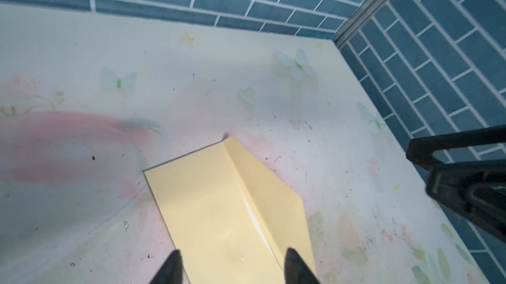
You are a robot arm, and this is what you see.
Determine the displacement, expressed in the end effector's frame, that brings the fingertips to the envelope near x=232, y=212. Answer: right 3 mm, down 110 mm and forward 135 mm
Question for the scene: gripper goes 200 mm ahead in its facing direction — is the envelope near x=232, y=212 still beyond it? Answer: no
